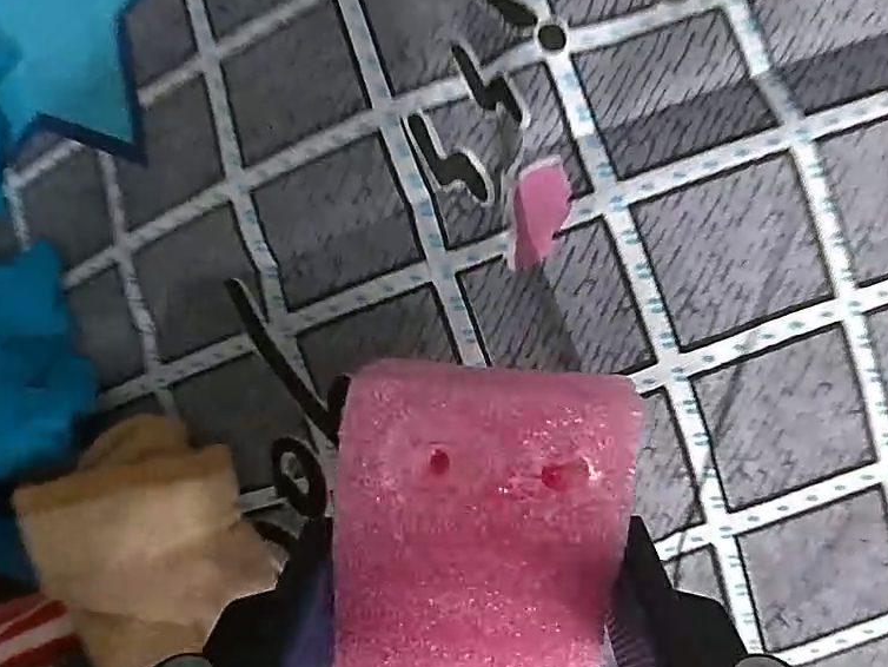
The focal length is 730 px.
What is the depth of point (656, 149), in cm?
13.6
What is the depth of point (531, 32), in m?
0.140
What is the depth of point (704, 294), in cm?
13.6
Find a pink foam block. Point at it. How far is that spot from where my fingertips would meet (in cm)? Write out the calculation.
Where the fingertips would meet: pixel (480, 547), depth ~ 12.9 cm
Pink foam block: pixel (482, 487), depth ~ 10.1 cm
Ahead = object depth - fingertip depth = 10.1 - 12.9 = -2.8 cm
Right of the fingertips ~ 0.0 cm
Down from the fingertips ~ -1.7 cm
Total distance = sqrt(ahead**2 + right**2 + down**2) = sqrt((-2.8)**2 + 0.0**2 + (-1.7)**2) = 3.3 cm
